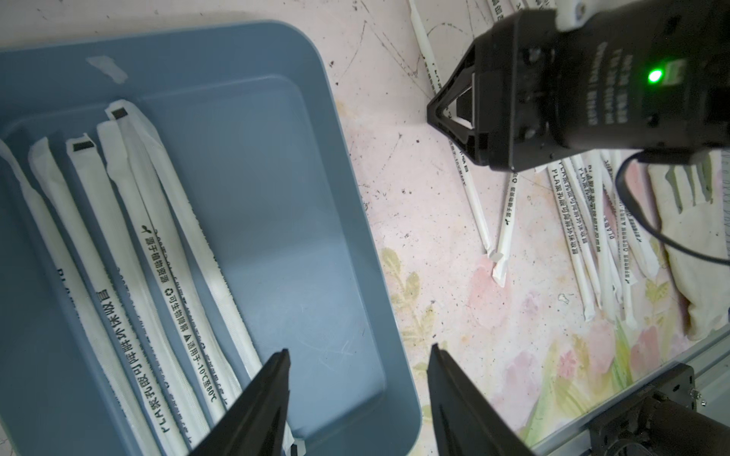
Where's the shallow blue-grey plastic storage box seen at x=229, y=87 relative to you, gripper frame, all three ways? left 9 centimetres, up 9 centimetres, forward 13 centimetres
